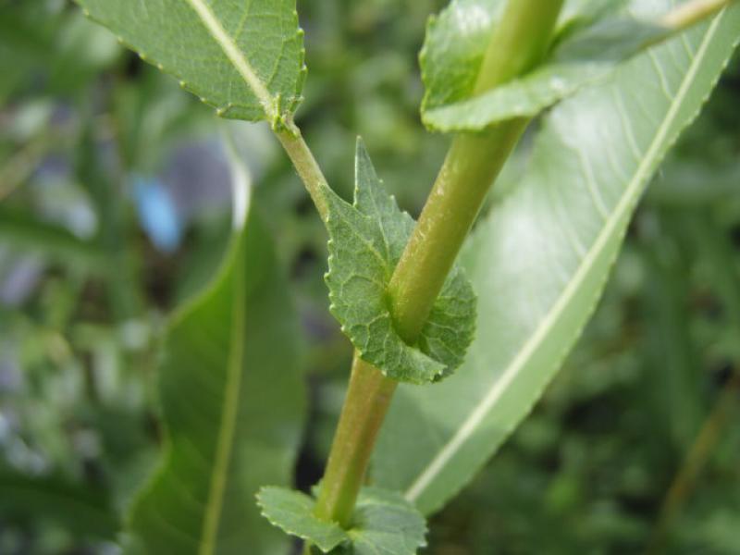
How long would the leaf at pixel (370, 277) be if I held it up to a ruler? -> 1.9 centimeters
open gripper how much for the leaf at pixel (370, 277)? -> 1.0 centimeters
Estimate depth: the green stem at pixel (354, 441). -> 10.5 centimeters
